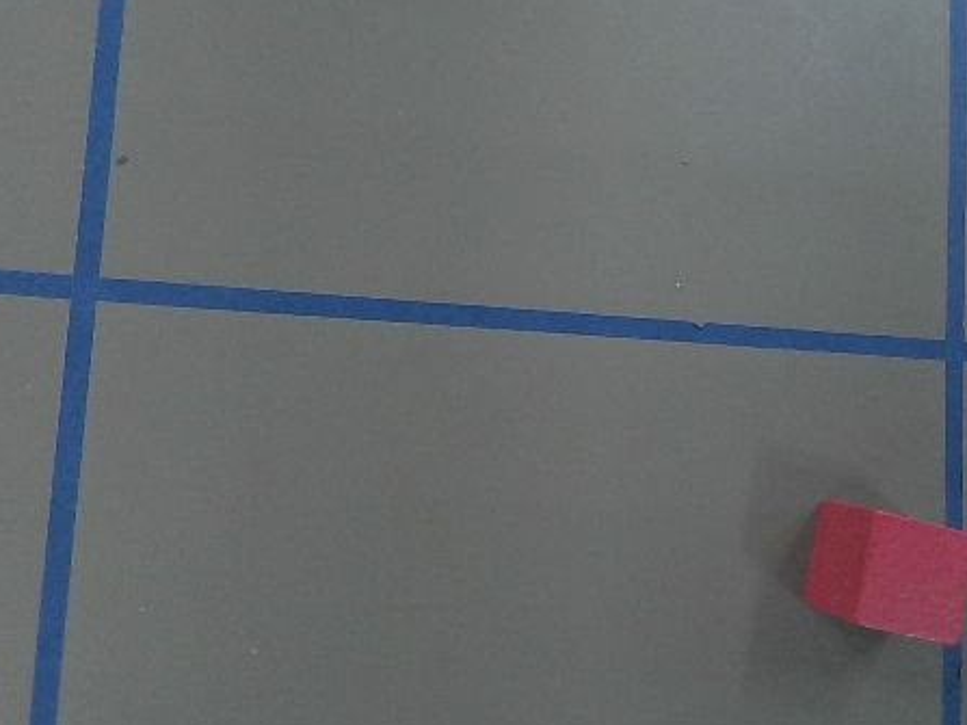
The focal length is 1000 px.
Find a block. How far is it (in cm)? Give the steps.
Location: (892, 572)
Edges: (879, 627), (901, 515)
Apparent span = √((901 − 879)² + (627 − 515)²) = 114 px
True span ≈ 4.8 cm
Depth = focal length × true span ÷ apparent span = 1000 × 4.8 ÷ 114 = 42.1 cm
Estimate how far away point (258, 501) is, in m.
0.424
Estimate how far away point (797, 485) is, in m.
0.475
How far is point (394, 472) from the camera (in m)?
0.436
